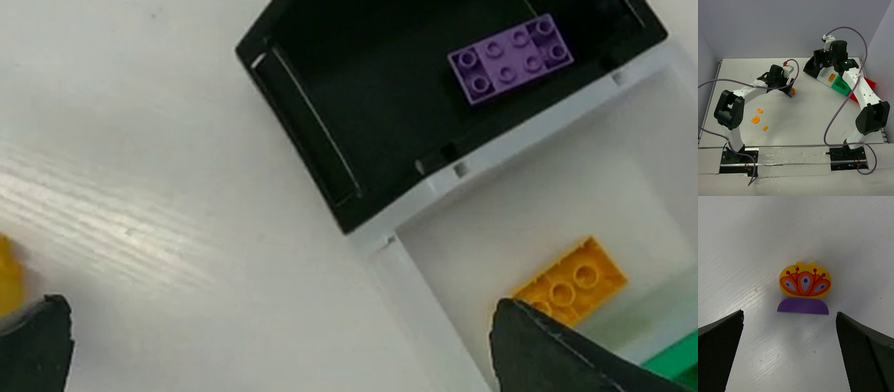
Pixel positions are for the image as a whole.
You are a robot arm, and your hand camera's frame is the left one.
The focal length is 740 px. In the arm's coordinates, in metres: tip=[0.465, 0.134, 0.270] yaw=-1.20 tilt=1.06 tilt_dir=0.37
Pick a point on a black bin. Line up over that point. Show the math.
Black bin: at (346, 133)
Going straight down, the gripper lands at: (303, 345)
Gap right in the image ≈ 0.024 m
Gap up in the image ≈ 0.118 m
Image right, in the arm's axes = (cos(yaw), sin(yaw)) = (cos(-1.20), sin(-1.20)) = (0.362, -0.932)
Image up, in the arm's axes = (-sin(yaw), cos(yaw)) = (0.932, 0.362)
Move = gap right × image right + gap up × image up = 0.024 × (0.362, -0.932) + 0.118 × (0.932, 0.362) = (0.119, 0.020) m
Goal = tip + move = (0.465, 0.134) + (0.119, 0.020) = (0.584, 0.154) m
Distance to move = √(0.119² + 0.020²) = 0.121 m
Lined up to begin with (within 0.02 m)? 0.121 ≥ 0.02, so no
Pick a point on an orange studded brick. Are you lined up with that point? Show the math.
Orange studded brick: at (569, 280)
Going straight down, the gripper lands at: (303, 345)
Gap right in the image ≈ 0.140 m
Gap up in the image ≈ 0.032 m
Image right, in the arm's axes = (cos(yaw), sin(yaw)) = (cos(-1.20), sin(-1.20)) = (0.362, -0.932)
Image up, in the arm's axes = (-sin(yaw), cos(yaw)) = (0.932, 0.362)
Move = gap right × image right + gap up × image up = 0.140 × (0.362, -0.932) + 0.032 × (0.932, 0.362) = (0.081, -0.119) m
Goal = tip + move = (0.465, 0.134) + (0.081, -0.119) = (0.546, 0.015) m
Distance to move = √(0.081² + (-0.119)²) = 0.144 m
Lined up (within 0.02 m)? 0.144 ≥ 0.02, so no
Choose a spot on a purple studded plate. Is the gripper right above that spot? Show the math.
Purple studded plate: at (510, 58)
Going straight down, the gripper lands at: (303, 345)
Gap right in the image ≈ 0.115 m
Gap up in the image ≈ 0.156 m
Image right, in the arm's axes = (cos(yaw), sin(yaw)) = (cos(-1.20), sin(-1.20)) = (0.362, -0.932)
Image up, in the arm's axes = (-sin(yaw), cos(yaw)) = (0.932, 0.362)
Move = gap right × image right + gap up × image up = 0.115 × (0.362, -0.932) + 0.156 × (0.932, 0.362) = (0.187, -0.051) m
Goal = tip + move = (0.465, 0.134) + (0.187, -0.051) = (0.652, 0.083) m
Distance to move = √(0.187² + (-0.051)²) = 0.194 m
Lined up (within 0.02 m)? 0.194 ≥ 0.02, so no
